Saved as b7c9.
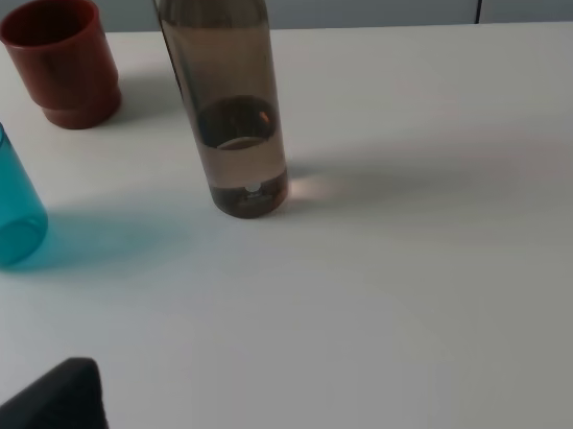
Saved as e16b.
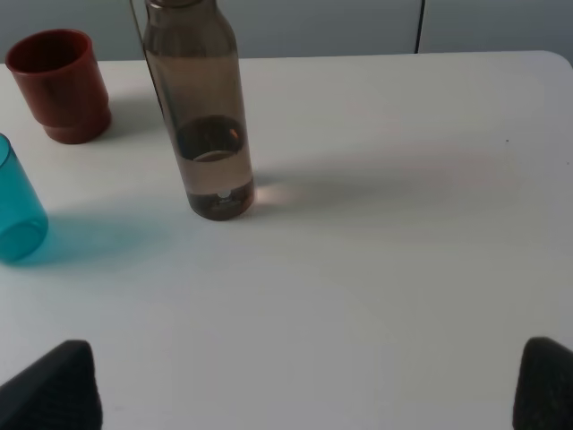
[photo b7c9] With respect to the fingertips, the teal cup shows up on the left side of the frame.
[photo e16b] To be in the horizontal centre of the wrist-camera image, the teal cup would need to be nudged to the right.
